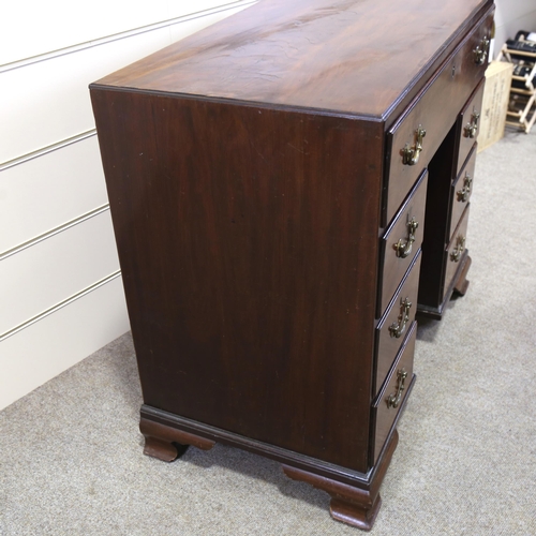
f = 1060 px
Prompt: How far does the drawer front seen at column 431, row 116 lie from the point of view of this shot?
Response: About 2.01 m from the camera.

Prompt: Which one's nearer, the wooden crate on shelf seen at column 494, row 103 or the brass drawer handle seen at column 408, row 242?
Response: Should be the brass drawer handle.

